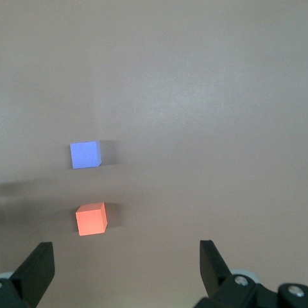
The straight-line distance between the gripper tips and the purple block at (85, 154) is 44 cm.
